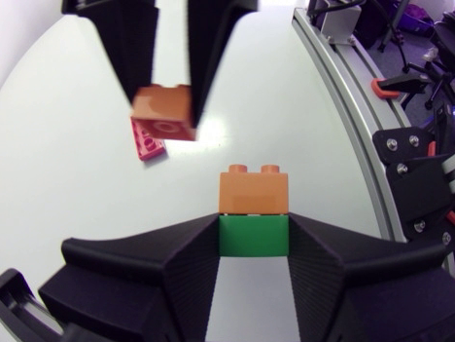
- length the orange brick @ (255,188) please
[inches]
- 1.3 inches
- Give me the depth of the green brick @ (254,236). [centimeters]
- 9.7 centimeters
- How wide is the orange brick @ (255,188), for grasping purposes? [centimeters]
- 1.9 centimeters
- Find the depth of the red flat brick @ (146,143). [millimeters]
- 231 millimeters
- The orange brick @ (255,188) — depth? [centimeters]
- 10.4 centimeters
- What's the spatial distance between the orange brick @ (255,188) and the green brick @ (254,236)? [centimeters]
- 2.2 centimeters
